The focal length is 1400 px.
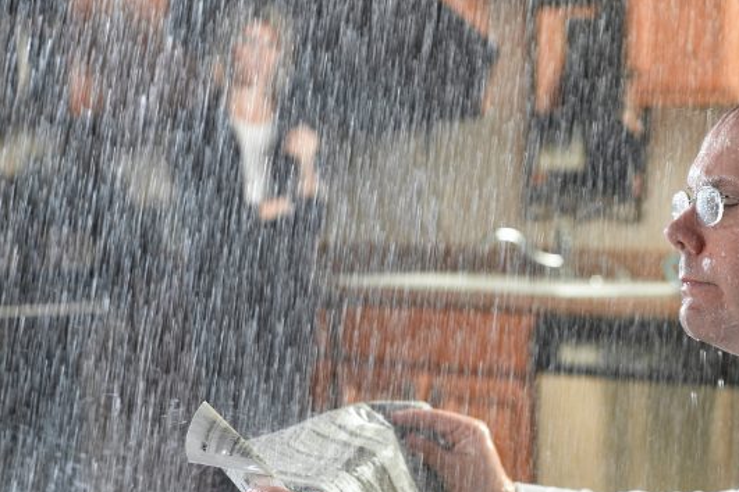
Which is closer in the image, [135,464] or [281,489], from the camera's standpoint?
[281,489]

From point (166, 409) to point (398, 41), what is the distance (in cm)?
121

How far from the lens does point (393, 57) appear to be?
13.2 feet

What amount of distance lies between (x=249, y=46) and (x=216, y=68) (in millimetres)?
127

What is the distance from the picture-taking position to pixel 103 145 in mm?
4198

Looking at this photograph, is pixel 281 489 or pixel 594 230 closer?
pixel 281 489

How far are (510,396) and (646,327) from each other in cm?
41

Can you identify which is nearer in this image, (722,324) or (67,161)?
(722,324)

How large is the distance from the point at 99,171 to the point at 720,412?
2.03 m

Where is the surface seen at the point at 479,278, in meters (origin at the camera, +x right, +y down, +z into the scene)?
(0.29, 0.09, 3.73)

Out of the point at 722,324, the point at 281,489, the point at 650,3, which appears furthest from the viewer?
the point at 650,3

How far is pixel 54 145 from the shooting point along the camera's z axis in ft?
13.5

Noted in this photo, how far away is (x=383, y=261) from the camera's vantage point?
4225 millimetres

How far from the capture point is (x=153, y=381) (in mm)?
3876

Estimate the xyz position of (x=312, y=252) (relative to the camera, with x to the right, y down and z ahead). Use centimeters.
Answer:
(-15, 2, 371)

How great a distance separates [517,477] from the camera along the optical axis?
11.4ft

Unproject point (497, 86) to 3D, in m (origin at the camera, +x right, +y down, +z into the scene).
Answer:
(0.38, -0.47, 4.11)

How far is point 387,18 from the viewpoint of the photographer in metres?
3.90

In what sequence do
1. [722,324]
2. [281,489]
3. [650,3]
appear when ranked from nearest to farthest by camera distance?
[281,489]
[722,324]
[650,3]

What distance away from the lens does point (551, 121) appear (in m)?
3.92

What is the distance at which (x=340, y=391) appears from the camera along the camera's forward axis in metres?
3.72

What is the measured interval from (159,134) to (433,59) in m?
0.84

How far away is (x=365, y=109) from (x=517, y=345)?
1088 mm
